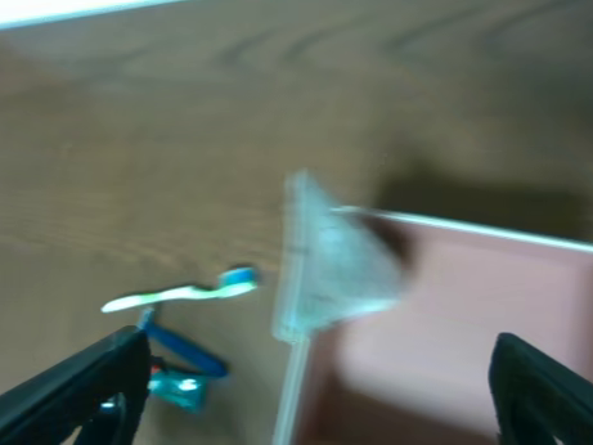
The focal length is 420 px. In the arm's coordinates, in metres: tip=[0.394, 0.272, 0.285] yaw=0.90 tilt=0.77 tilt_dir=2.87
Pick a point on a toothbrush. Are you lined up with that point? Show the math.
Toothbrush: pixel (237, 279)
Where the gripper would land if it went straight down: (435, 337)
Gap right in the image ≈ -0.191 m
Gap up in the image ≈ 0.054 m
Image right, in the arm's axes = (cos(yaw), sin(yaw)) = (cos(0.90), sin(0.90)) = (0.622, 0.783)
Image up, in the arm's axes = (-sin(yaw), cos(yaw)) = (-0.783, 0.622)
Move = gap right * image right + gap up * image up = -0.191 * (0.622, 0.783) + 0.054 * (-0.783, 0.622) = (-0.161, -0.116) m
Goal = tip + move = (0.394, 0.272) + (-0.161, -0.116) = (0.233, 0.156) m
Distance to move = sqrt((-0.161)^2 + (-0.116)^2) = 0.198 m
Lined up (within 0.02 m)? 0.198 >= 0.02, so no
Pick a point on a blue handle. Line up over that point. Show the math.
Blue handle: pixel (185, 349)
Where the gripper would land if it went straight down: (435, 337)
Gap right in the image ≈ -0.248 m
Gap up in the image ≈ -0.016 m
Image right, in the arm's axes = (cos(yaw), sin(yaw)) = (cos(0.90), sin(0.90)) = (0.622, 0.783)
Image up, in the arm's axes = (-sin(yaw), cos(yaw)) = (-0.783, 0.622)
Move = gap right * image right + gap up * image up = -0.248 * (0.622, 0.783) + (-0.016) * (-0.783, 0.622) = (-0.142, -0.204) m
Goal = tip + move = (0.394, 0.272) + (-0.142, -0.204) = (0.252, 0.068) m
Distance to move = sqrt((-0.142)^2 + (-0.204)^2) = 0.249 m
Lined up to begin with (within 0.02 m)? 0.249 >= 0.02, so no
